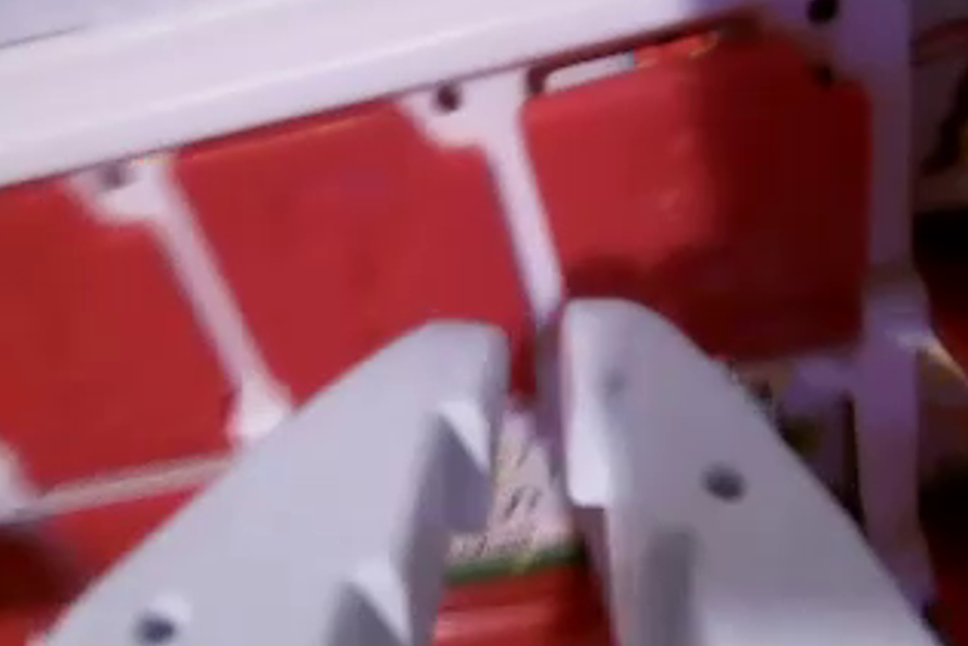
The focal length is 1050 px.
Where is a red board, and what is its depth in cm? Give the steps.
Pixel: (706, 172)
Edge pixels: (560, 247), (869, 170)
Size in the image = √((869 − 560)² + (247 − 170)²) = 318 px
True size ≈ 2.7 cm
Distance = focal length × true size ÷ size in the image = 1050 × 2.7 ÷ 318 = 8.9 cm
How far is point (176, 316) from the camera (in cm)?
10.1
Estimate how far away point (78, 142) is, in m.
0.09
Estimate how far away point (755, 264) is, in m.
0.10
